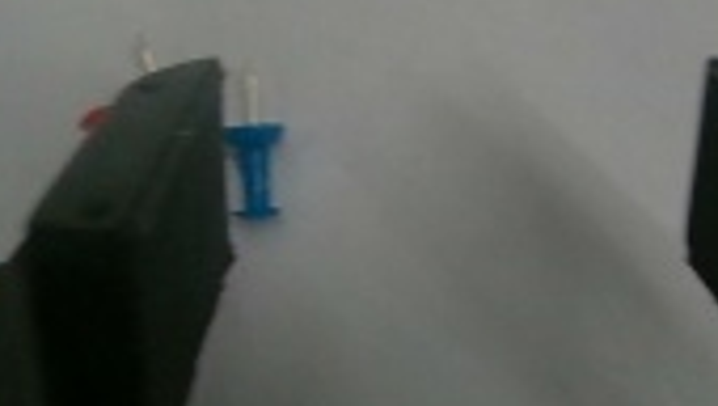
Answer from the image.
What distance separates the small blue push pin at pixel (259, 171) from the camera? [cm] Just the number. 13.2
What distance separates the surface at (386, 361) from the camera? [cm] Just the number. 13.1
What distance separates the surface at (247, 52) from the camera? [cm] Just the number. 13.7
What distance separates the surface at (251, 31) from the camera? [cm] Just the number. 13.8
